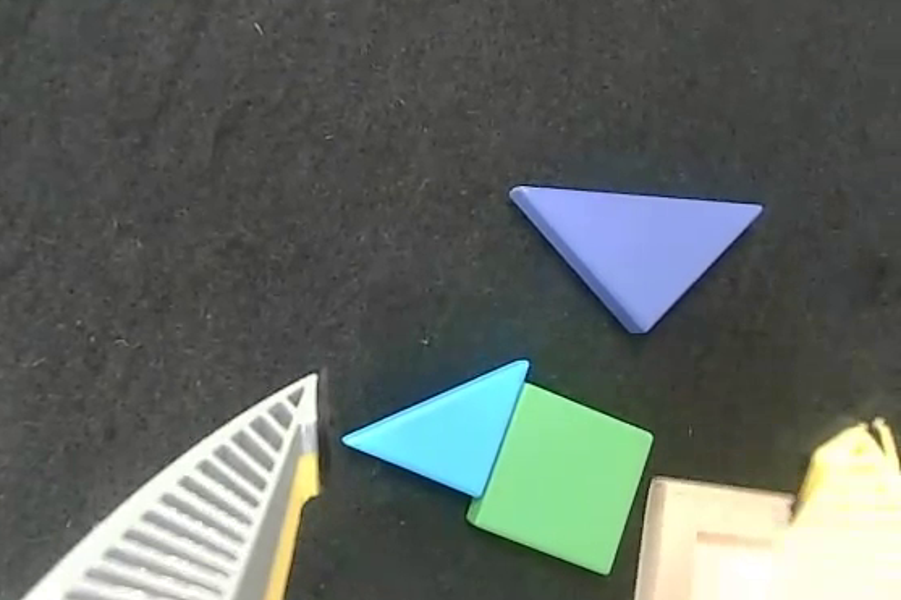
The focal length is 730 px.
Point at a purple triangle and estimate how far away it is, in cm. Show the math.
Location: (644, 245)
Edges: (626, 330), (636, 194)
Size in the image = √((636 - 626)² + (330 - 194)²) = 136 px
Real size ≈ 3.3 cm
Distance = focal length · real size / size in the image = 730 · 3.3 / 136 = 17.7 cm
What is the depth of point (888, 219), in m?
0.20
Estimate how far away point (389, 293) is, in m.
0.17
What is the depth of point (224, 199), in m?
0.17
